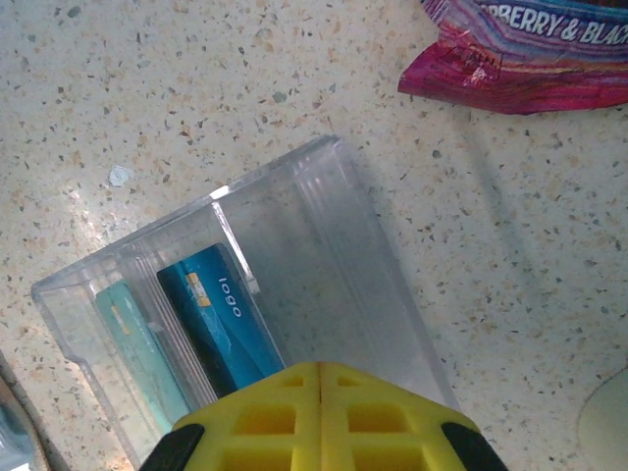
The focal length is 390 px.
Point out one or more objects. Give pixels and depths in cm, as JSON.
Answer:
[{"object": "packet", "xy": [530, 59], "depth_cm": 10.7}]

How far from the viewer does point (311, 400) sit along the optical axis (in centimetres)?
7.0

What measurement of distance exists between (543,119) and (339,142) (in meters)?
0.075

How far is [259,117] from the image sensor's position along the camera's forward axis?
0.478ft

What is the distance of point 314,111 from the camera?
14.4 cm

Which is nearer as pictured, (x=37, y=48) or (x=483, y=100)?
(x=483, y=100)

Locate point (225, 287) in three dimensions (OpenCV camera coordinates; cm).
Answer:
(-2.7, 1.4, 11.5)

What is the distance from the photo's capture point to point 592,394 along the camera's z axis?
150mm

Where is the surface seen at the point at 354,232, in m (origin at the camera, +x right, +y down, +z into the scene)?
(0.015, -0.003, 0.149)

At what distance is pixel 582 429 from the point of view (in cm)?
15.2

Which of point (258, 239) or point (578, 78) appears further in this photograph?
point (258, 239)

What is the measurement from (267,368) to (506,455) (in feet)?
0.367

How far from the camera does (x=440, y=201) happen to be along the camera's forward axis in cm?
14.5

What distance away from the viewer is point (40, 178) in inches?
6.07

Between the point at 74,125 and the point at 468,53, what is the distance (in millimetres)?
146

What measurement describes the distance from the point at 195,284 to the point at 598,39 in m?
0.132

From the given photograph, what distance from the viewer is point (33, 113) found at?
151mm
